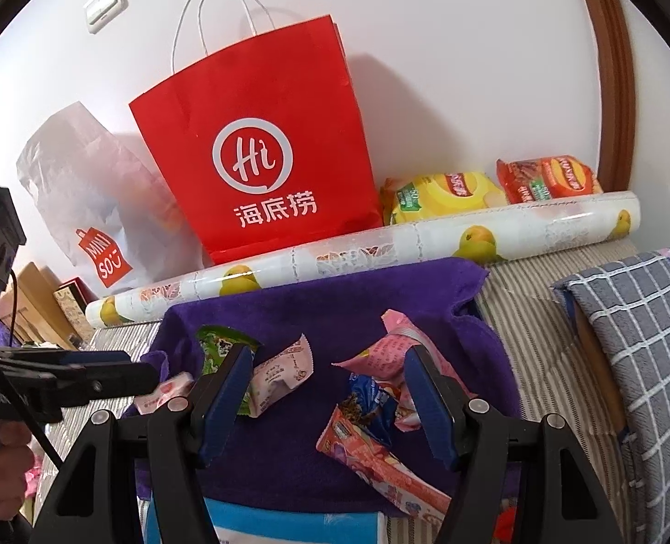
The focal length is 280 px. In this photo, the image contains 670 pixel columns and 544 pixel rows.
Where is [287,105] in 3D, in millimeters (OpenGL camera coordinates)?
(-43, 152, -225)

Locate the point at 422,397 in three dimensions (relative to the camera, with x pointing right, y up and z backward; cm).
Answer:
(3.2, -4.5, -9.2)

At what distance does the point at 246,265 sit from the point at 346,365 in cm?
17.4

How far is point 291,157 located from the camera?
25.9 centimetres

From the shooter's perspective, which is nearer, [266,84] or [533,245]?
[266,84]

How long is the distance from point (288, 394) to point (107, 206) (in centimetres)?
30.2

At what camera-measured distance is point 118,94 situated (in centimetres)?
29.1

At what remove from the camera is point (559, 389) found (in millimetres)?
166

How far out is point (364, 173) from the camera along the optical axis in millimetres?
273

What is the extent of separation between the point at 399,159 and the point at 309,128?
0.189 meters

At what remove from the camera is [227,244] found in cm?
34.0

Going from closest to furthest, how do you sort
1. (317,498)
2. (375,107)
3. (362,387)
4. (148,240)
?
(317,498) → (362,387) → (148,240) → (375,107)

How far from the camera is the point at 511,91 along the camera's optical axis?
298 mm

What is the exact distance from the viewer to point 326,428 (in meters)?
0.178

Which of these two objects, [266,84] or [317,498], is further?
[266,84]

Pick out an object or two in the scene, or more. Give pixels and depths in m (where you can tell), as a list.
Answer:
- red paper bag [268,156]: 0.257 m
- white plastic bag [88,202]

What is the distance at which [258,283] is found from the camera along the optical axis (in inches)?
11.30

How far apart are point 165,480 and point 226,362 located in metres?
0.057
